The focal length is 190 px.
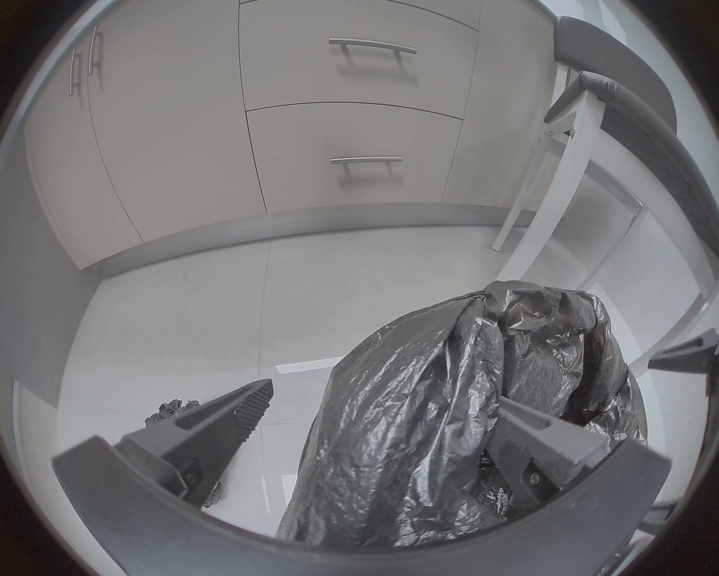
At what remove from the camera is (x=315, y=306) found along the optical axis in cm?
38.4

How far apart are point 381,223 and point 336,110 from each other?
34.1 centimetres

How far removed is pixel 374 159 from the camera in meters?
0.35

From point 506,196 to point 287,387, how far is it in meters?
0.79

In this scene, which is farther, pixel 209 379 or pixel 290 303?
pixel 290 303

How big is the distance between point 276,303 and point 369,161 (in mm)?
353

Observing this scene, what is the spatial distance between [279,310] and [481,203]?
0.64 m

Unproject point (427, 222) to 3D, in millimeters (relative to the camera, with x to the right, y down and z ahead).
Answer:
(225, -218, 600)

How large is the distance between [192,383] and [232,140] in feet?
1.50

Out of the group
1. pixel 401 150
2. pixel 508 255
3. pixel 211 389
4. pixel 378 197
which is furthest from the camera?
pixel 508 255

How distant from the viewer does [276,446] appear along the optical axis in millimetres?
218

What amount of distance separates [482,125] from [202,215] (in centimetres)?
69.9

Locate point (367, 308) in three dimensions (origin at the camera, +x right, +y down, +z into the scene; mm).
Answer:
(16, 40, 388)

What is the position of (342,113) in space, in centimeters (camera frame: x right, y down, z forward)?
(-3.2, -33.0, 28.6)

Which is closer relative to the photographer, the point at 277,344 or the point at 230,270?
the point at 277,344

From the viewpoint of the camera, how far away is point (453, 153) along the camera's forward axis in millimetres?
384

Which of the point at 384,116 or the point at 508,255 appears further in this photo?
the point at 508,255

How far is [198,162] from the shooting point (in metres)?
0.27

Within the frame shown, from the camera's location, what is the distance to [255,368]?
11.54 inches

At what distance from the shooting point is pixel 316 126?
0.30 metres

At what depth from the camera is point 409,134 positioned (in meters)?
0.34

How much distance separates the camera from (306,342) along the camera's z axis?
333 mm

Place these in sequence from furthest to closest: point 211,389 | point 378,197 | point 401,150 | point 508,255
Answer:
point 508,255 → point 378,197 → point 401,150 → point 211,389
